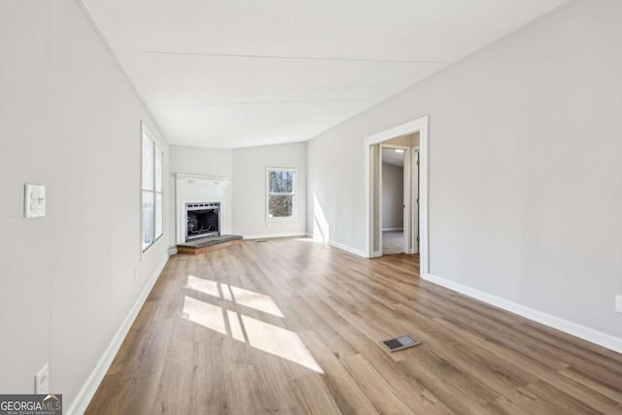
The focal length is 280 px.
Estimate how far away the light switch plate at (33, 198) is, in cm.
107.0
